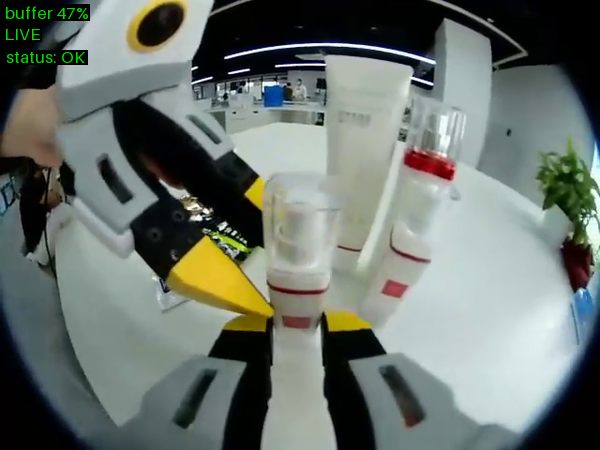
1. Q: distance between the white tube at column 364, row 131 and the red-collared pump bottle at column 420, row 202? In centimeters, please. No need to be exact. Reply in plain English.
The 3D distance between the white tube at column 364, row 131 and the red-collared pump bottle at column 420, row 202 comes to 6 centimetres.
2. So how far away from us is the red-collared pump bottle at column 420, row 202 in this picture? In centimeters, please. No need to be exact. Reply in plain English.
Along the camera's viewing axis, the red-collared pump bottle at column 420, row 202 is 9 centimetres out.
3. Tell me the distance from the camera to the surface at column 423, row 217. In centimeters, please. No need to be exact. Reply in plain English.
In camera coordinates, the surface at column 423, row 217 has a depth of 9 centimetres.
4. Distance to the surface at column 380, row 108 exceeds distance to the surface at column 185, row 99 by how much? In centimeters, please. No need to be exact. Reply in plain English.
Behind the surface at column 185, row 99, at a greater camera distance, sits the surface at column 380, row 108, by 2 centimetres.
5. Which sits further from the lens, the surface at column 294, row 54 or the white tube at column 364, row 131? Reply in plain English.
Checking the white tube at column 364, row 131 against the surface at column 294, row 54, the farther from the camera turns out to be the surface at column 294, row 54.
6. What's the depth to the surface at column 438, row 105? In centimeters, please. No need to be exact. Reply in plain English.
The surface at column 438, row 105 has a depth from the camera of 8 centimetres.
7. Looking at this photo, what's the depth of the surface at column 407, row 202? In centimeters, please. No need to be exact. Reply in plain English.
From the lens, the surface at column 407, row 202 is about 10 centimetres away.
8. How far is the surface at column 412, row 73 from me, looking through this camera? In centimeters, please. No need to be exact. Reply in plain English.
The surface at column 412, row 73 is at a depth of 8 centimetres.
